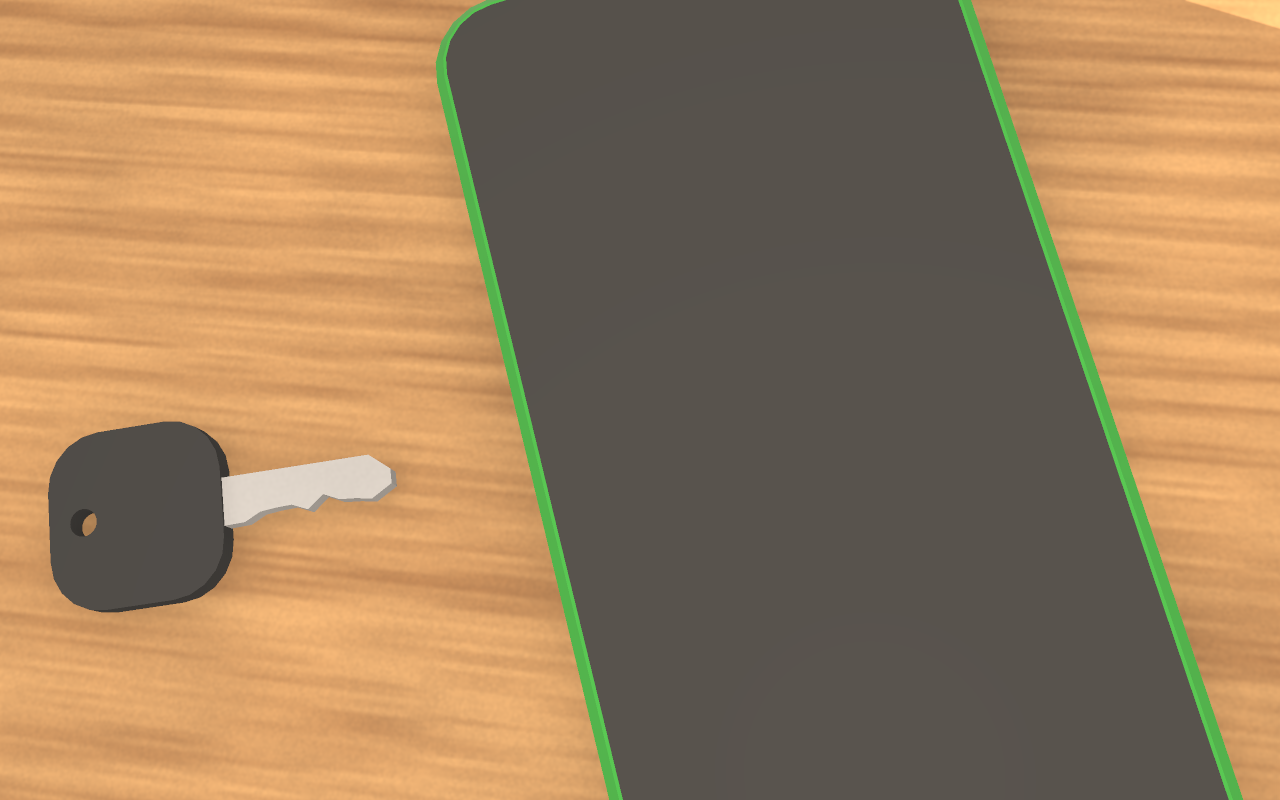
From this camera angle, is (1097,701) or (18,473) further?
(18,473)

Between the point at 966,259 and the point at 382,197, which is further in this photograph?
the point at 382,197

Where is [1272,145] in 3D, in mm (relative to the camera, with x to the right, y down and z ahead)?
(87, -35, 220)

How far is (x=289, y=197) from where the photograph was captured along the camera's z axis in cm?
24.0

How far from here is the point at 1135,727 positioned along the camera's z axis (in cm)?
19.8

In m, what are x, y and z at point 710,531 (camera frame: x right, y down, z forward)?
(0.009, 0.017, 0.211)

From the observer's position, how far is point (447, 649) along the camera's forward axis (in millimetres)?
221

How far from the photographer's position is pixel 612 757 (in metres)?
0.206

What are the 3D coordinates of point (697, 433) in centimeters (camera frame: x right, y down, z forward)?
(0.8, 0.4, 21.4)

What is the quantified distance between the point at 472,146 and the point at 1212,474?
11.1 cm

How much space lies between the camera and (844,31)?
224mm

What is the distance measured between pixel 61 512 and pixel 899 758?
12.2 centimetres

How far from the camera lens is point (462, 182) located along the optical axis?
22.9cm

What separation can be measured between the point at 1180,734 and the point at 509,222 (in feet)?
0.365

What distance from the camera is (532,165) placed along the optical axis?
226 millimetres

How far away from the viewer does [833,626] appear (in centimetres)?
20.6

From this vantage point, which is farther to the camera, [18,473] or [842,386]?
[18,473]

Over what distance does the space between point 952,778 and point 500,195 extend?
10.0cm

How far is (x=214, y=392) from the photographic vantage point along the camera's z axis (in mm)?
234

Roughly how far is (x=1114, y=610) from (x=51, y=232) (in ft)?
0.538

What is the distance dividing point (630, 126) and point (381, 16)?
0.047 metres
